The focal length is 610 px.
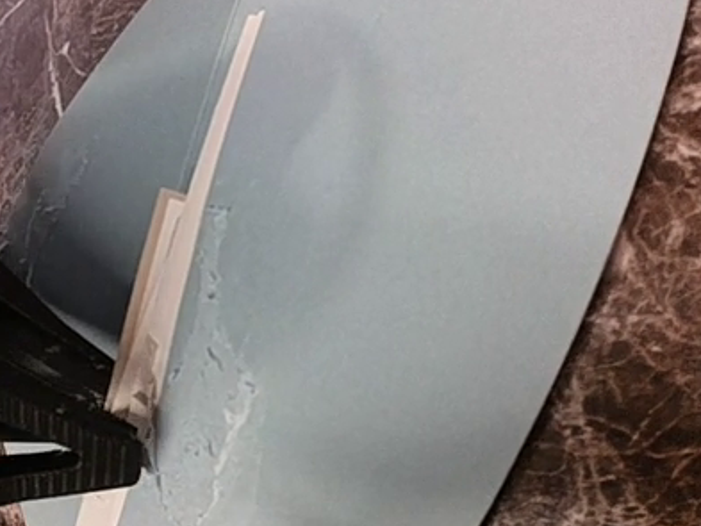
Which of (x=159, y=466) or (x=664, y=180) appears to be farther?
(x=159, y=466)

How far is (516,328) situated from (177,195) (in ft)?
0.325

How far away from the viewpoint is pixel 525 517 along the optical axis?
0.087 m

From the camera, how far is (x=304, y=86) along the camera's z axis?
12.7 centimetres

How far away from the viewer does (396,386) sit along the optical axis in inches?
4.09

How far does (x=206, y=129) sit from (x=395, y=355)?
0.080 metres

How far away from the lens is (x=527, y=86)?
94 millimetres

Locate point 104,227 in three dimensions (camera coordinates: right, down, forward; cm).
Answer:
(-7.7, -1.2, 18.1)

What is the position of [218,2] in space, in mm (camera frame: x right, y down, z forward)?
(-34, -71, 154)

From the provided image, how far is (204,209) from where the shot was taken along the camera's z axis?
0.477 feet

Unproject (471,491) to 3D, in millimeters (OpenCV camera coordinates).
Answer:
(20, 36, 92)

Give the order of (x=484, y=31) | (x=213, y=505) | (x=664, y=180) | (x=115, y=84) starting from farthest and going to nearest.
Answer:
1. (x=115, y=84)
2. (x=213, y=505)
3. (x=484, y=31)
4. (x=664, y=180)

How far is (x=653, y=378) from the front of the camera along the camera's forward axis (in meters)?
0.078

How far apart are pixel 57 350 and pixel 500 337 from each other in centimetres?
11.5

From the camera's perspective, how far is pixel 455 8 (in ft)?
0.344

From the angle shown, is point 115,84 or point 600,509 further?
point 115,84

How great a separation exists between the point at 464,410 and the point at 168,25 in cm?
14.2

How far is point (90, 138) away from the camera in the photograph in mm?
197

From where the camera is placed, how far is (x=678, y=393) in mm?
75

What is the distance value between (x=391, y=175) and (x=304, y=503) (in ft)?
0.213

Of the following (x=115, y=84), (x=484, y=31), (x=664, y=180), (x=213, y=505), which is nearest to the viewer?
(x=664, y=180)

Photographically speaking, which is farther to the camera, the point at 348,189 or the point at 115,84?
the point at 115,84

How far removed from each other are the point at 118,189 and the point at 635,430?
15.7 centimetres
